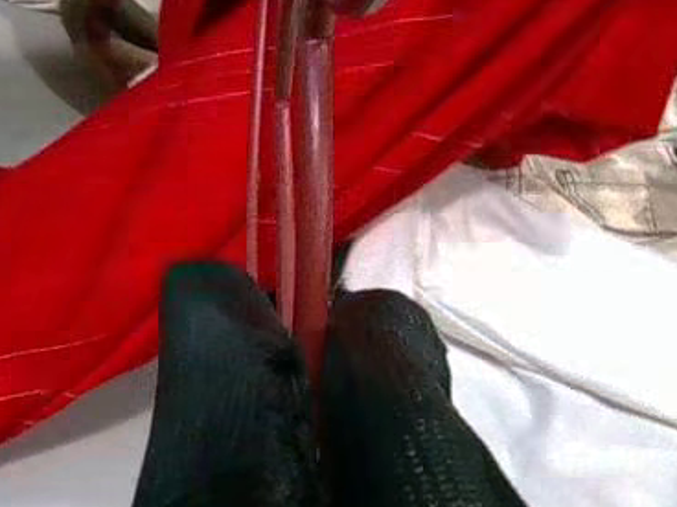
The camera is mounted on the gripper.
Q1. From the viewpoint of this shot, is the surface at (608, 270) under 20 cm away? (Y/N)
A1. N

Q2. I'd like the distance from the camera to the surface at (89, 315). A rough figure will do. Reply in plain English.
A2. It's about 26 cm away.

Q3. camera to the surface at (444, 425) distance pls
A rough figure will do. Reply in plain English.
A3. I'd estimate 7 cm.

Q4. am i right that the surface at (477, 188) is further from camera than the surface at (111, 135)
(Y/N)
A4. Y

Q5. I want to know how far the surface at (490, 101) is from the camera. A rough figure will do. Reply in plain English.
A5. It's 29 cm away.

